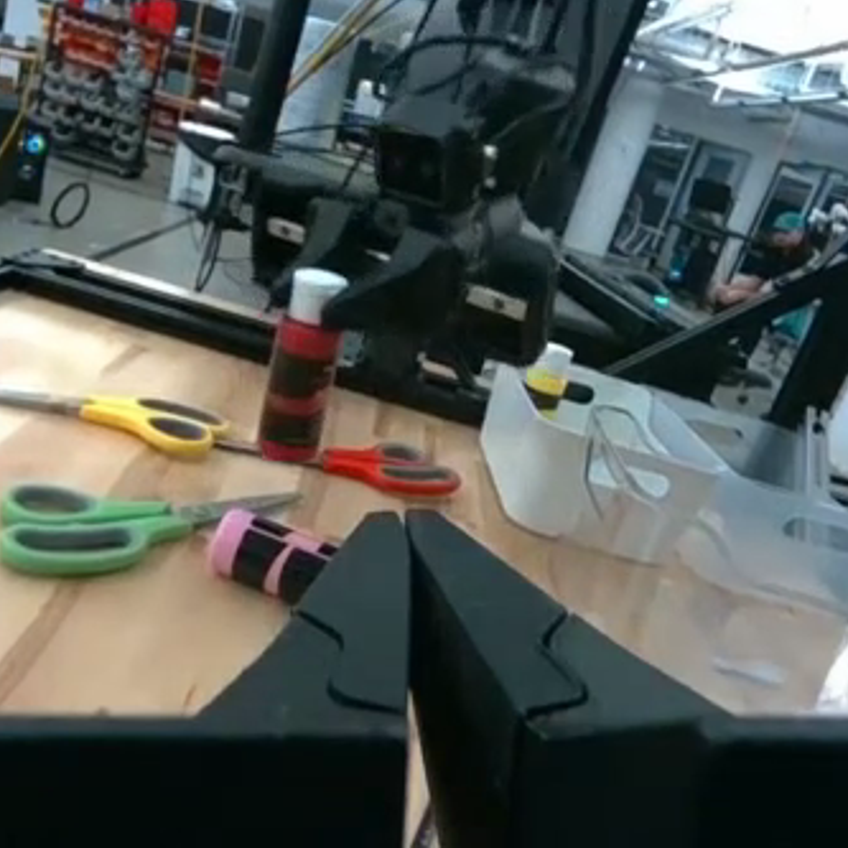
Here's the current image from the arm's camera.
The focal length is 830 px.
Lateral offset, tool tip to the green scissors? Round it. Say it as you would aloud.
Thirteen centimetres left
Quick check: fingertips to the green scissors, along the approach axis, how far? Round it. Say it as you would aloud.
Twenty-six centimetres
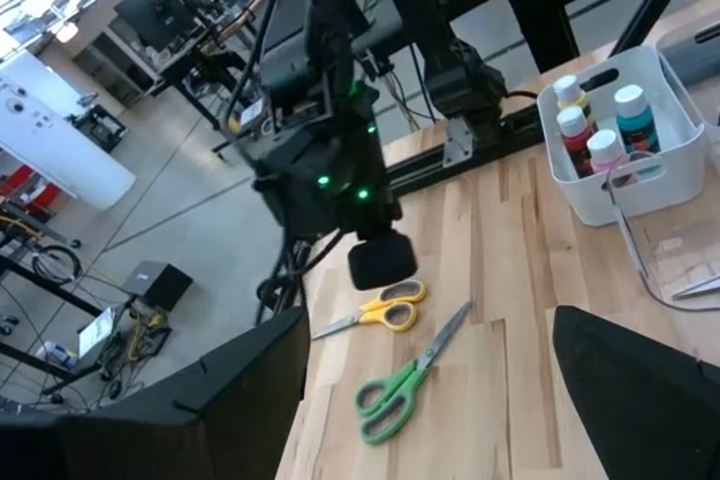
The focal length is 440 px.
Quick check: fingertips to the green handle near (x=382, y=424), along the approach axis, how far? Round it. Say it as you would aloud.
Twenty-eight centimetres
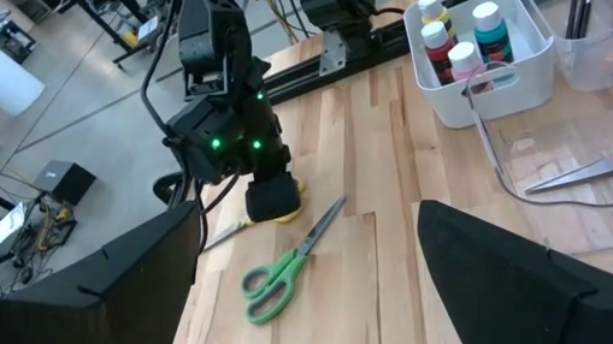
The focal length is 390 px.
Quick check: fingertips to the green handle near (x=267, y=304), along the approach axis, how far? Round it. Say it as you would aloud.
Twenty-eight centimetres
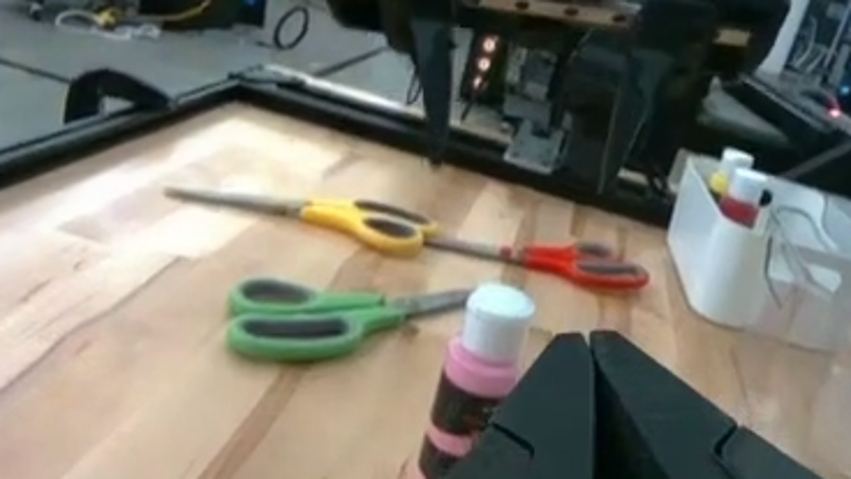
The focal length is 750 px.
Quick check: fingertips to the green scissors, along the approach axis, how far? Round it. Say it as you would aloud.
Twenty-six centimetres
